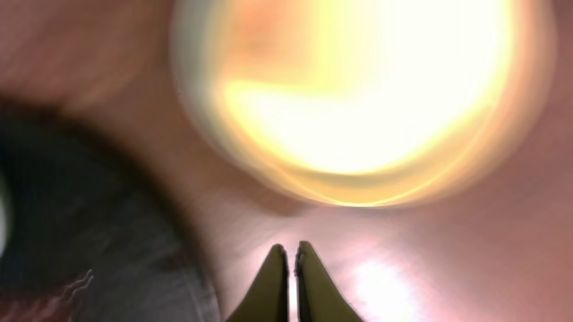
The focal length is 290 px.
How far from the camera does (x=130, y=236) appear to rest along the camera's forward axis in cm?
23.4

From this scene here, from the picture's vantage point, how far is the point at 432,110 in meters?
0.214

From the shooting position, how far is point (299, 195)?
227 millimetres

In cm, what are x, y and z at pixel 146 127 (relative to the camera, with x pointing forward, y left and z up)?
(22.5, 10.7, 2.5)

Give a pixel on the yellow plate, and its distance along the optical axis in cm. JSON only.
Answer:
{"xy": [367, 89], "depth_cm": 21.4}

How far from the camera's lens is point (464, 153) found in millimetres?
217

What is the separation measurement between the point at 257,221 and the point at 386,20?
17.8cm

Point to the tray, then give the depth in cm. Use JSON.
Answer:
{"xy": [72, 224], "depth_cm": 23.4}

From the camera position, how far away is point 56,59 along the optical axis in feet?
0.727

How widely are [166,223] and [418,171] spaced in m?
0.202

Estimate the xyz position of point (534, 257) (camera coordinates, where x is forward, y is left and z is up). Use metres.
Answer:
(0.226, -0.197, -0.077)

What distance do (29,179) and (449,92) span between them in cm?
33.2

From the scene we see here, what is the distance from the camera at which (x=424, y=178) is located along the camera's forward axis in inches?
8.70

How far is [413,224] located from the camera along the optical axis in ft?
0.743

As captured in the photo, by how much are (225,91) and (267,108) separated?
1.34 inches

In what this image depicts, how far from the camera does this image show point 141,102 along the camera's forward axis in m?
0.222
